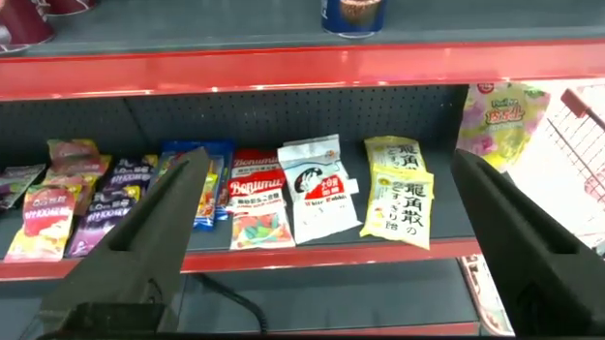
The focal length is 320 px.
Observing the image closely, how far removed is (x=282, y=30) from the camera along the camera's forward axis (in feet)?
1.098

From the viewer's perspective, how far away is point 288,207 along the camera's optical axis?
0.676 m

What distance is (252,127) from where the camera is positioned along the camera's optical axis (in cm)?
78.2

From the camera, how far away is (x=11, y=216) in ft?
2.333

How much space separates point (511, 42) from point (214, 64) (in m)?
0.302

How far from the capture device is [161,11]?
1.267 ft

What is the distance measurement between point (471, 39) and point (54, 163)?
0.930 meters

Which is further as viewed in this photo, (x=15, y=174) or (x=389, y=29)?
(x=15, y=174)

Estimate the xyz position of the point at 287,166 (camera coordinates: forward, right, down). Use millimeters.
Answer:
(708, -32, -8)

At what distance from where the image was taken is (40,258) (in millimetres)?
634

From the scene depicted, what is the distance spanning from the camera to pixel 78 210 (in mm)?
687

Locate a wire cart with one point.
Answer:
(588,116)

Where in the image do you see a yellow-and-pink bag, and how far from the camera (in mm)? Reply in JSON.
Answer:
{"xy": [499, 116], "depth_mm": 694}

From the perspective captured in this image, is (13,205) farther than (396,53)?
Yes

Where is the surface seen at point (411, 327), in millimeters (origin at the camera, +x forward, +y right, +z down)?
(903, 309, 446)

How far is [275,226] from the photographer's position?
0.648 meters

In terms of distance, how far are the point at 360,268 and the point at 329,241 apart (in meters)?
0.423

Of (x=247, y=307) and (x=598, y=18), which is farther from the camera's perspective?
(x=247, y=307)

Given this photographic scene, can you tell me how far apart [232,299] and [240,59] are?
0.828 m
